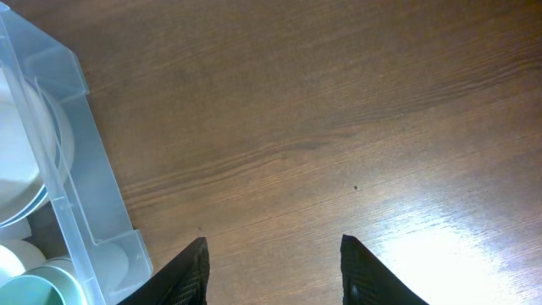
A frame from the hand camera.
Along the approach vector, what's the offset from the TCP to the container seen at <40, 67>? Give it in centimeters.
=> 27.5 cm
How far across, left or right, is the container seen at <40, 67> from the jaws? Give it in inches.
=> left by 11.2 in
